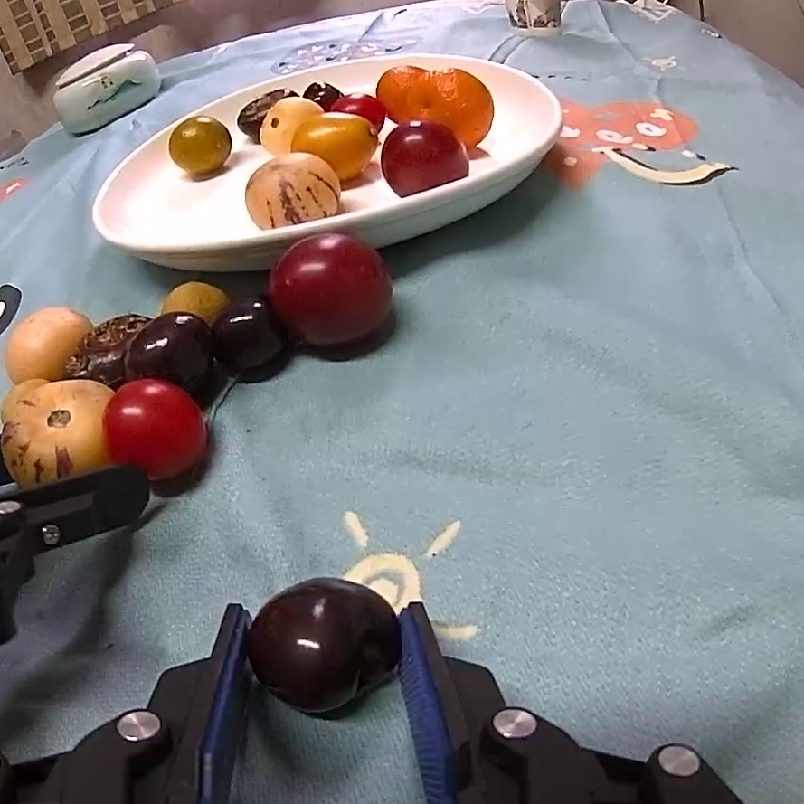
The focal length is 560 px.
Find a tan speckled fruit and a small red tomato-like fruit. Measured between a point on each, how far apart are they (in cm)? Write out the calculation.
Tan speckled fruit: at (297, 188), depth: about 20.6 cm
Small red tomato-like fruit: at (156, 430), depth: about 15.7 cm
Offset across the image: about 11.2 cm
Depth offset = 20.6 - 15.7 = 4.9 cm
Distance = sqrt(offset across the image^2 + depth offset^2) = sqrt(11.2^2 + 4.9^2) = 12.2 cm
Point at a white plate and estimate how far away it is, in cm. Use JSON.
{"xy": [156, 212], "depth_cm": 28.3}
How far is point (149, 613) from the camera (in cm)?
14.7
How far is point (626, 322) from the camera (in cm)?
16.2
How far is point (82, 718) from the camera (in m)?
0.13
